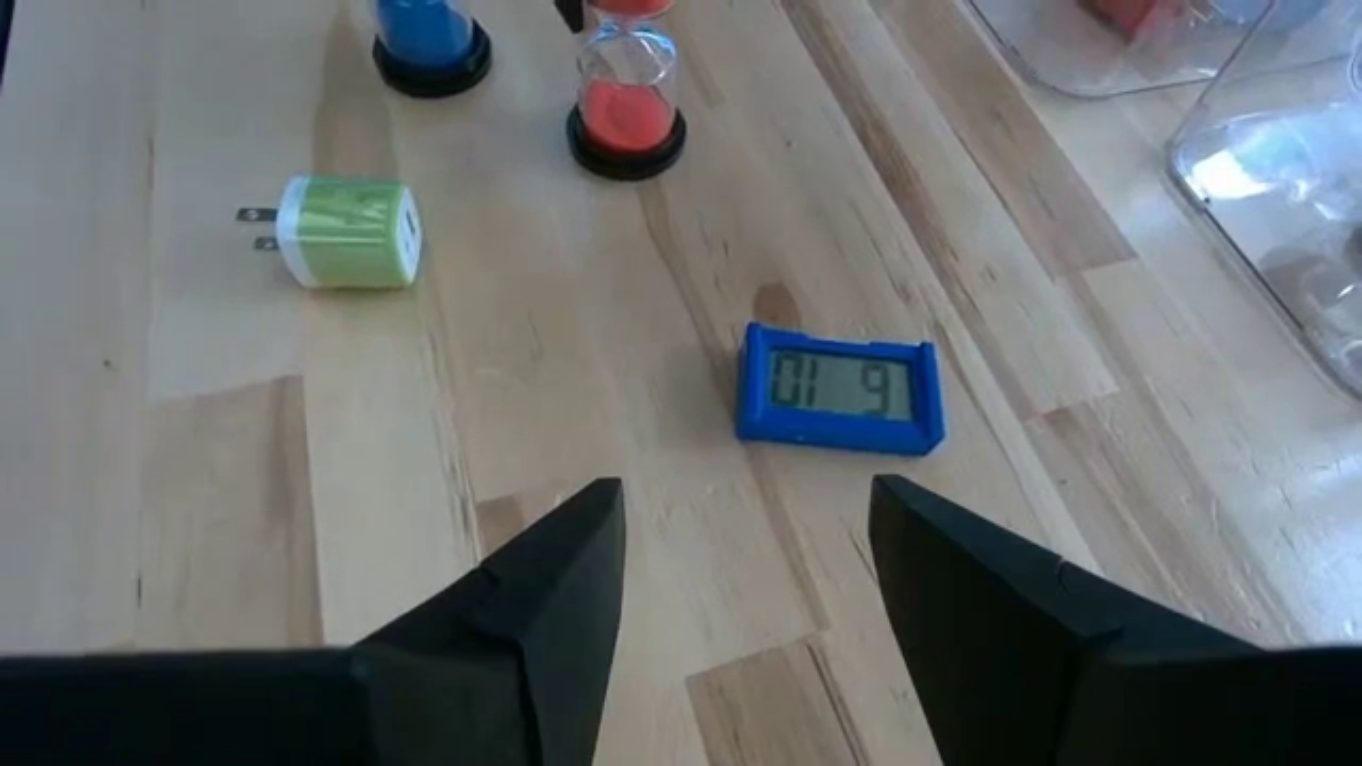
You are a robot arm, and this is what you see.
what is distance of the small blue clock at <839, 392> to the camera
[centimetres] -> 21.6 centimetres
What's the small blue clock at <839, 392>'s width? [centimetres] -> 3.5 centimetres
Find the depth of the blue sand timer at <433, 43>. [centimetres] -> 26.2 centimetres
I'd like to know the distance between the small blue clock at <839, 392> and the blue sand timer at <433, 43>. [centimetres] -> 20.3 centimetres
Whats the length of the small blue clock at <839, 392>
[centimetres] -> 6.4 centimetres
